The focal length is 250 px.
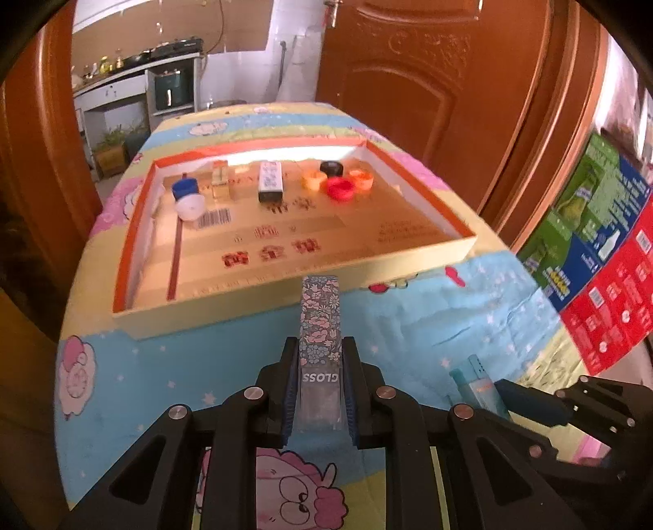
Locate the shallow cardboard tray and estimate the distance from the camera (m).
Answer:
(285, 290), 0.153 m

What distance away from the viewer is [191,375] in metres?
0.129

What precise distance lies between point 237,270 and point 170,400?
0.322 feet

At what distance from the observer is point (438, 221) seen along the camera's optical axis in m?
0.246

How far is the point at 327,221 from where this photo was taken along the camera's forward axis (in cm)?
22.8

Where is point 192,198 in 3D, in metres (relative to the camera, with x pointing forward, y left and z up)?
(0.215, 0.127, 0.078)

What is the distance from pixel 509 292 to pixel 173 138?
1.948ft

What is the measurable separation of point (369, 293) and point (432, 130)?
662 mm

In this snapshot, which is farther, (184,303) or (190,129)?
(190,129)

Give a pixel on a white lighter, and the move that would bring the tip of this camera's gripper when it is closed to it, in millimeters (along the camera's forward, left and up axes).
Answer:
(269, 186), offset (109, 52, 129)

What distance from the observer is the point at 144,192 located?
0.197m

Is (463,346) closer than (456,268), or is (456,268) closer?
(463,346)

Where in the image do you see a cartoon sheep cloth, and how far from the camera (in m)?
(408, 318), 0.177 m

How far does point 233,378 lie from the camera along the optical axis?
0.437 ft

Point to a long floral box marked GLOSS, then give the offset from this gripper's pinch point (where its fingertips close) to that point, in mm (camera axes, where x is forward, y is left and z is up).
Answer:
(320, 322), offset (-13, 1, 14)

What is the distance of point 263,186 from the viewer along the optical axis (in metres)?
0.237

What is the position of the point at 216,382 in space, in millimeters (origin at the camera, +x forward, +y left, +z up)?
(130, 62, -61)

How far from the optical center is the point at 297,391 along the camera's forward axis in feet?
0.323

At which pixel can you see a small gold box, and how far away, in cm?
(220, 182), 23.0 cm

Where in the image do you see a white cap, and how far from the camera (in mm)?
(191, 207), 211 mm

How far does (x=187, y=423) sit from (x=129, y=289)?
0.126 m

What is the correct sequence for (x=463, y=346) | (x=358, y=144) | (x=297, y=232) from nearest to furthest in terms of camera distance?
(x=463, y=346)
(x=297, y=232)
(x=358, y=144)

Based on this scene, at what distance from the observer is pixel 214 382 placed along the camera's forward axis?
5.11 inches
